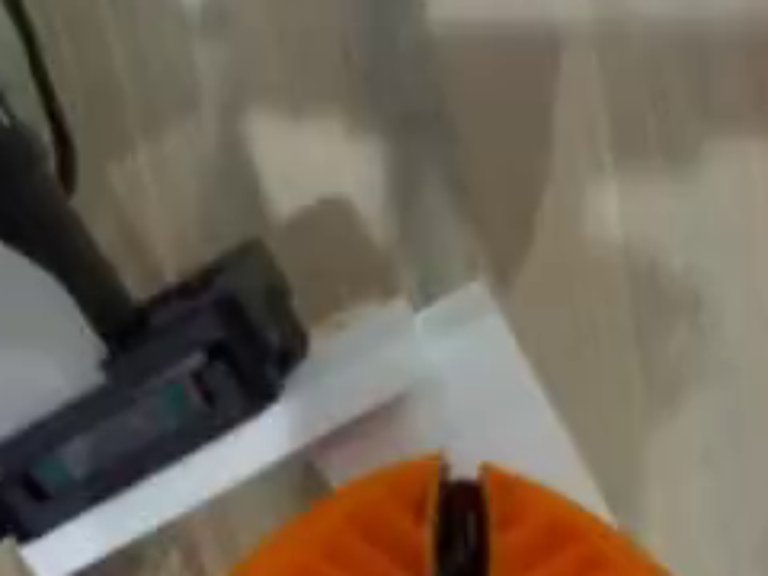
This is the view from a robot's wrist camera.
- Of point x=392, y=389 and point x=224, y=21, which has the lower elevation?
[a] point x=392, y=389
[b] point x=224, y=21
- [b]
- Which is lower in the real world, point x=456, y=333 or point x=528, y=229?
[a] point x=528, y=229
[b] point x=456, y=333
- [a]
